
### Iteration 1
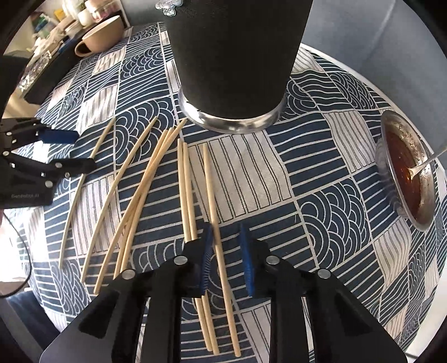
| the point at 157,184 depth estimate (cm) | 13.8 |
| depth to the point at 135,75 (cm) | 18.2 |

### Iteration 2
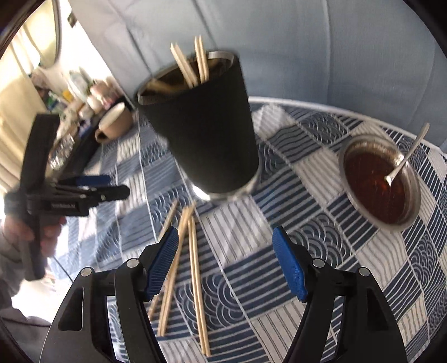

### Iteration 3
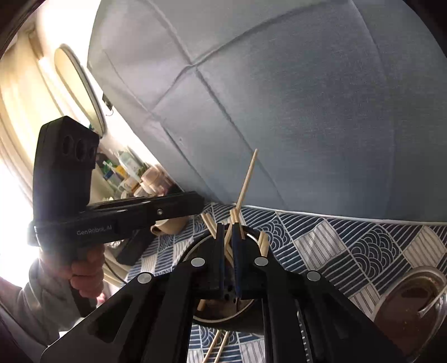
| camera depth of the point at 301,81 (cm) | 13.5 |

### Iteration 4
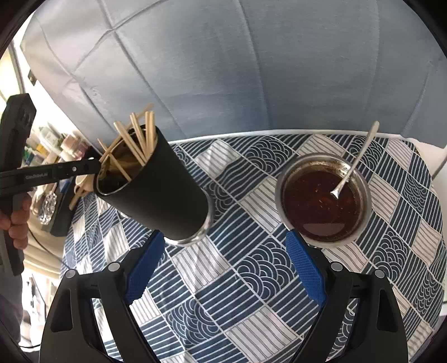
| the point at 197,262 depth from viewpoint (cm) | 24.3 |
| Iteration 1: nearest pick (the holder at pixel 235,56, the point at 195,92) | holder at pixel 235,56 |
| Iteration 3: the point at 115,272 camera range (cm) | 84.3 |
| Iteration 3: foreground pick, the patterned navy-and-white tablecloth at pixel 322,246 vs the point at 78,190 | point at 78,190 |
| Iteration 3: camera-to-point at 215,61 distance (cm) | 16.7 |
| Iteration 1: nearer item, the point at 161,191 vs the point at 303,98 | point at 161,191 |
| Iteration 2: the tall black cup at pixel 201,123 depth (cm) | 12.8 |
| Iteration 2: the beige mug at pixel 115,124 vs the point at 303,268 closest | point at 303,268 |
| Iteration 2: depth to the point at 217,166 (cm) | 17.4 |
